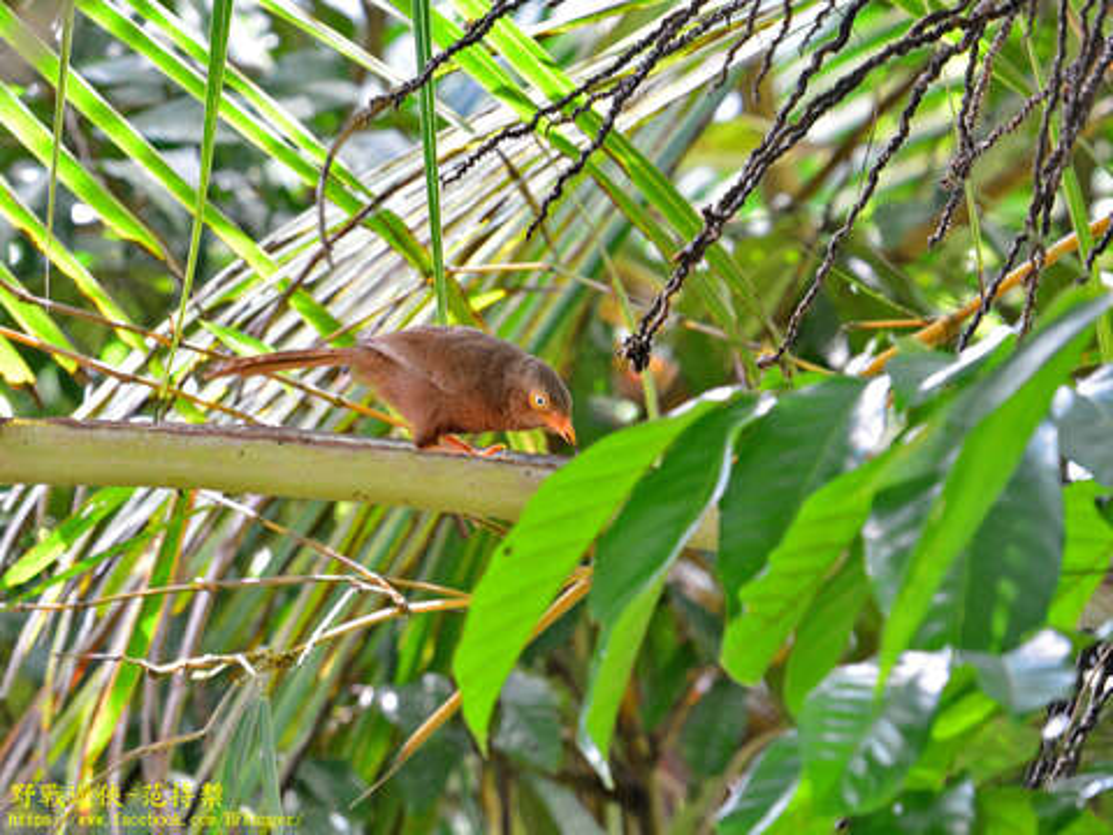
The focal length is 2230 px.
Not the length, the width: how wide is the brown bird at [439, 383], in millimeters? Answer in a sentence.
For the brown bird at [439, 383], the width is 89 mm.
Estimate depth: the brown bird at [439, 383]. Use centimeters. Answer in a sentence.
Looking through the camera, the brown bird at [439, 383] is about 158.8 cm away.
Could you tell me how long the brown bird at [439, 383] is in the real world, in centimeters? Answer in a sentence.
Taking its longest dimension, the brown bird at [439, 383] measures about 25.7 cm.
